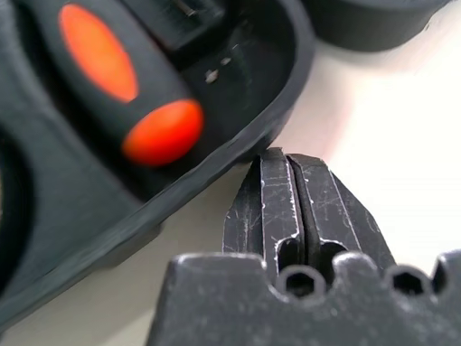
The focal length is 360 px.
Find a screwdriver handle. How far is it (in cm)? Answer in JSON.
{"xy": [124, 82], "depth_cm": 9.2}
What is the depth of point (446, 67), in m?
0.121
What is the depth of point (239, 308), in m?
0.044
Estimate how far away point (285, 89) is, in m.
0.080
